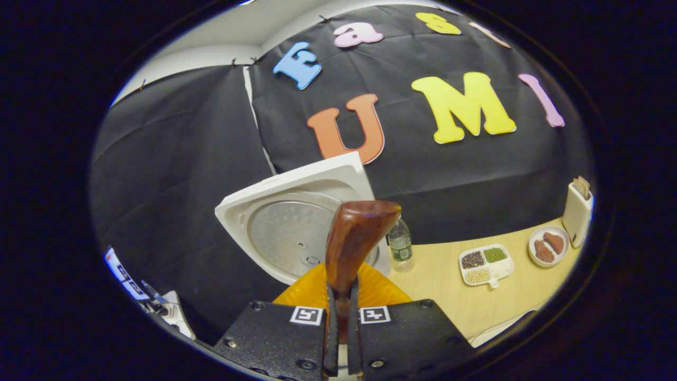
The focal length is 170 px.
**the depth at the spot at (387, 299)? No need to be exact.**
The range from the camera to the spot at (387, 299) is 8 cm.

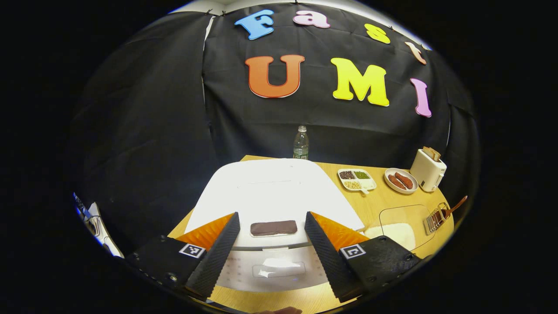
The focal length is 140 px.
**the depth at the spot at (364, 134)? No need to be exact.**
The range from the camera to the spot at (364, 134) is 62 cm.

